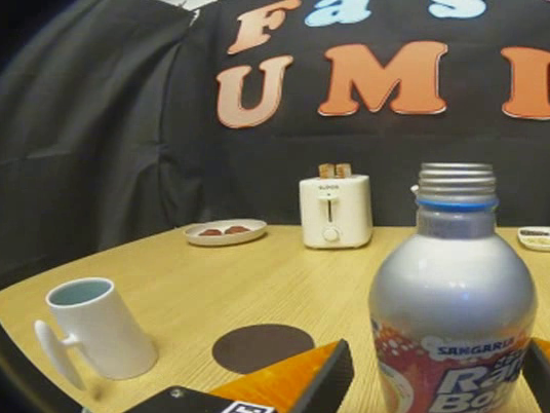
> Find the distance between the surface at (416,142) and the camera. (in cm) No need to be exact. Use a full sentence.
From the viewpoint of this photo, the surface at (416,142) is 81 cm away.
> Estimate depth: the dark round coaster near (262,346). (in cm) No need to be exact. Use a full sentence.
Along the camera's viewing axis, the dark round coaster near (262,346) is 31 cm out.
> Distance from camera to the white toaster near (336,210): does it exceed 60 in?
No.
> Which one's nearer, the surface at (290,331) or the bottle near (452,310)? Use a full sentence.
Of the two, the surface at (290,331) and the bottle near (452,310), the one nearest the camera is the bottle near (452,310).
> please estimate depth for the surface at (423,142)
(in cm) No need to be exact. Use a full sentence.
The surface at (423,142) is at a depth of 80 cm.
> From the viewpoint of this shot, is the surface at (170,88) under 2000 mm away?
Yes.
